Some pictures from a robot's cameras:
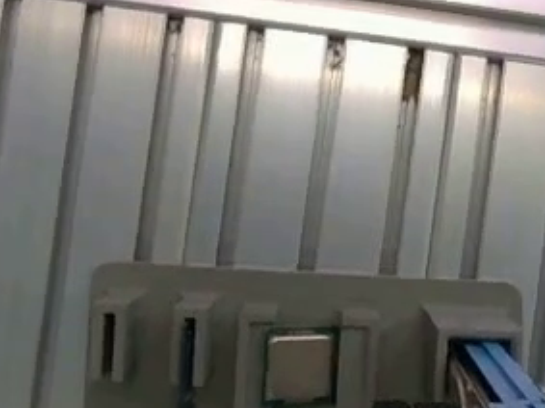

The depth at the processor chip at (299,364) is 36.5 cm.
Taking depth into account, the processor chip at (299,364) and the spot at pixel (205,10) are 17.6 cm apart.
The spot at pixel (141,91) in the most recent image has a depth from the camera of 38.2 cm.
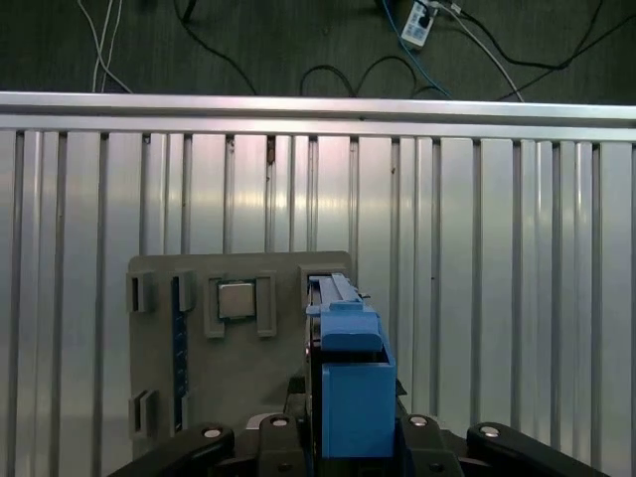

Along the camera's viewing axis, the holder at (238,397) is 36.4 cm out.
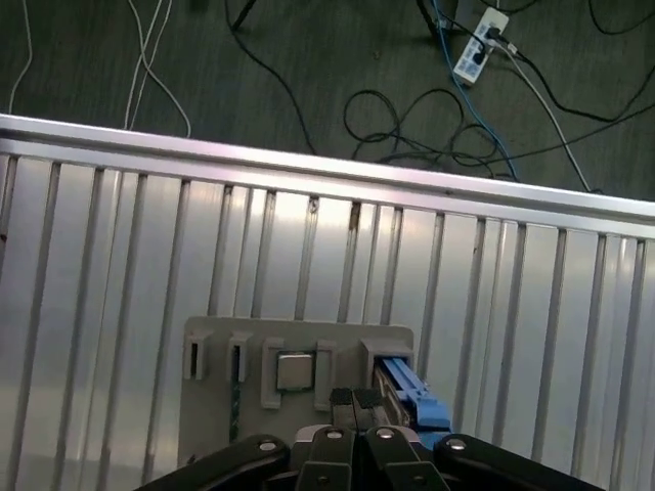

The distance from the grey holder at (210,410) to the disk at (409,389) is 19.9 cm.
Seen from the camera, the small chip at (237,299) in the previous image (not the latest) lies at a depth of 35.6 cm.
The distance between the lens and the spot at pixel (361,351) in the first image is 36.4 cm.
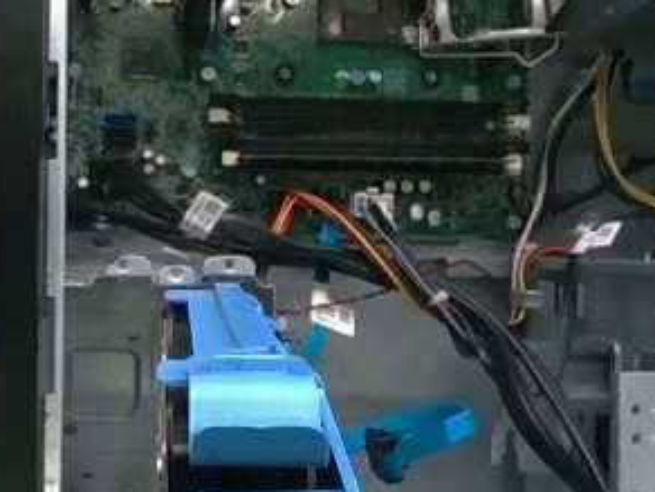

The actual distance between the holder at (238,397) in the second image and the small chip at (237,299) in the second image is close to 9.3 cm.
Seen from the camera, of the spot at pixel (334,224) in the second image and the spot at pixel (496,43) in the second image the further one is the spot at pixel (496,43) in the second image.
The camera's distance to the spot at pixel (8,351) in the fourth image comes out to 27.0 cm.
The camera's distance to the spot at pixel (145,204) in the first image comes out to 38.7 cm.
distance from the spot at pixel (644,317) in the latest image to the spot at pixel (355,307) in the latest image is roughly 14.8 cm
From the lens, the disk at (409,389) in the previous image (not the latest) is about 25.2 cm away.
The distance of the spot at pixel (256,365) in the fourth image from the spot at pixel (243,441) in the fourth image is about 1.9 cm.
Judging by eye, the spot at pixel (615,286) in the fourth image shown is 39.5 cm from the camera.
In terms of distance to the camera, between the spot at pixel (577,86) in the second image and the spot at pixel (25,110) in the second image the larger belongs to the spot at pixel (577,86) in the second image.
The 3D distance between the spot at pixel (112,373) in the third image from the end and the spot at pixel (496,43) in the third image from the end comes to 139.3 cm.
